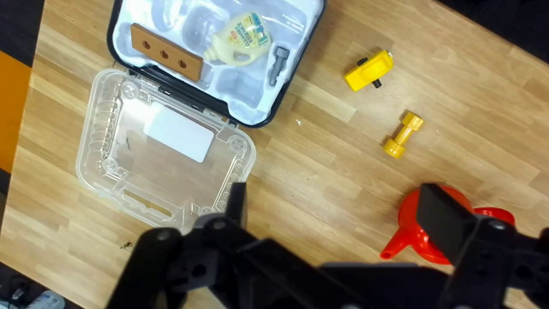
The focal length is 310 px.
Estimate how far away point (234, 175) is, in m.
0.576
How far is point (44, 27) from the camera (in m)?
0.553
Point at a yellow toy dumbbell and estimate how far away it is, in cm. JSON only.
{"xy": [412, 121], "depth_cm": 46.2}
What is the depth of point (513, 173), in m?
0.480
